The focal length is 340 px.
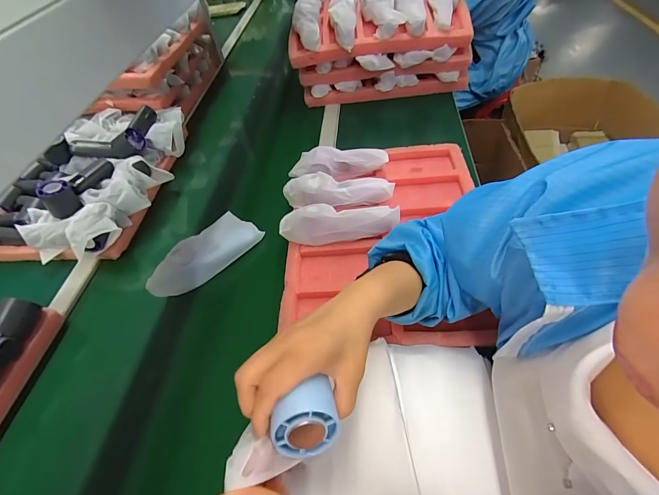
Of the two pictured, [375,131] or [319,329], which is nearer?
[319,329]

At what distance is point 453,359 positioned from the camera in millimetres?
429

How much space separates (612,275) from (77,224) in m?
0.76

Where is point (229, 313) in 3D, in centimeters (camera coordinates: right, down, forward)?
(-17.5, 11.5, 59.1)

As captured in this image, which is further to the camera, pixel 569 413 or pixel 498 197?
pixel 498 197

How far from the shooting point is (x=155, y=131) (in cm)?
78.7

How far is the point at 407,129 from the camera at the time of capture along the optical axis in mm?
1016

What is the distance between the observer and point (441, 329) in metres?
0.46

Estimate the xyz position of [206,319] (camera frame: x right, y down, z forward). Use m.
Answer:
(-0.205, 0.120, 0.562)

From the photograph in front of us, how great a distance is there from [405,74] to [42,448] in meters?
1.04

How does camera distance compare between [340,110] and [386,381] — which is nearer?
[386,381]

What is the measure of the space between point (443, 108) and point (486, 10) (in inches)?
18.92

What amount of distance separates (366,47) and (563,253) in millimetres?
735

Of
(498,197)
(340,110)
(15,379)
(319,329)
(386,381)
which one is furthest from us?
(340,110)

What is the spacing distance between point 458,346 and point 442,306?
0.08 meters

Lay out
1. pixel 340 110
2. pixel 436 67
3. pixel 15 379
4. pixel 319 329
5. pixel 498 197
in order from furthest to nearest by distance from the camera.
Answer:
pixel 340 110
pixel 436 67
pixel 15 379
pixel 498 197
pixel 319 329

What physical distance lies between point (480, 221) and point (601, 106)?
1.45 meters

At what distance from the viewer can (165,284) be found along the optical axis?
56.1 cm

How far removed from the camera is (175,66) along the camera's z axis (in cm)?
93.9

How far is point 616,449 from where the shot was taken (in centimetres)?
19.9

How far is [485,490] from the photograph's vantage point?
14.12 inches

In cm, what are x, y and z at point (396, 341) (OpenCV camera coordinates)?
(9.0, 12.6, 45.5)

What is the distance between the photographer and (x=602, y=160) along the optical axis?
0.24m
